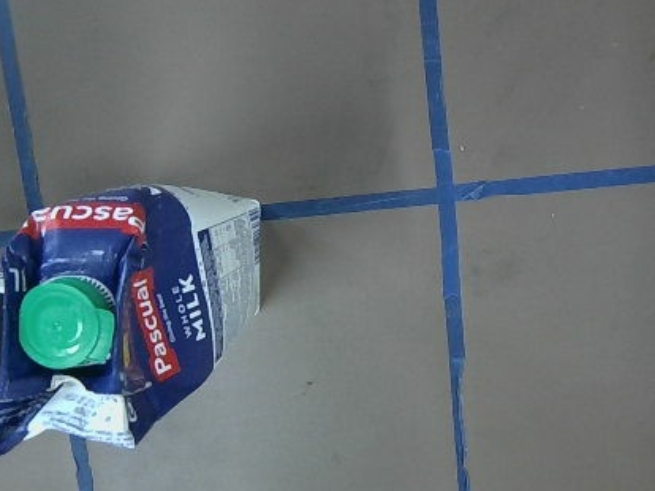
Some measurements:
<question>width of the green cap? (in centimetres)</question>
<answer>3.2cm wide.</answer>
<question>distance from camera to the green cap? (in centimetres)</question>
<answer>Its depth is about 25.1cm.</answer>
